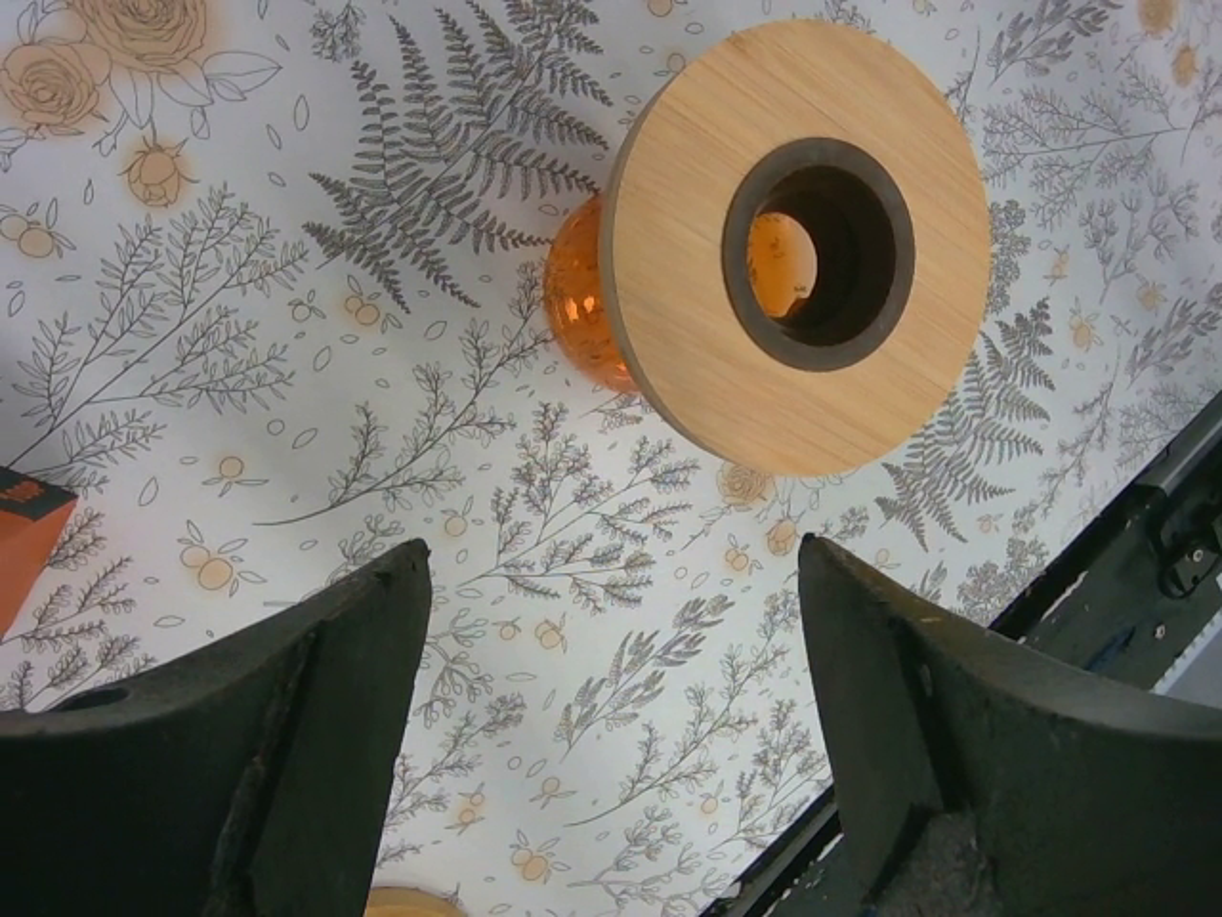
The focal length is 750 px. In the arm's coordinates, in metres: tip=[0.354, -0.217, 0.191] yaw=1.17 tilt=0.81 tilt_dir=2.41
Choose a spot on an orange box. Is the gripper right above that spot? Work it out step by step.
Orange box: pixel (35, 507)
Spot straight below the gripper: (478, 462)
Gap right in the picture ~ -0.149 m
Gap up in the picture ~ -0.005 m
Picture right, in the arm's axes = (cos(yaw), sin(yaw)) = (cos(1.17), sin(1.17)) = (0.390, 0.921)
Picture up, in the arm's axes = (-sin(yaw), cos(yaw)) = (-0.921, 0.390)
Move = gap right * picture right + gap up * picture up = -0.149 * (0.390, 0.921) + (-0.005) * (-0.921, 0.390) = (-0.054, -0.139) m
Goal = tip + move = (0.354, -0.217) + (-0.054, -0.139) = (0.300, -0.356) m
Distance to move = sqrt((-0.054)**2 + (-0.139)**2) = 0.149 m
Lined up (within 0.02 m)? 0.149 >= 0.02, so no
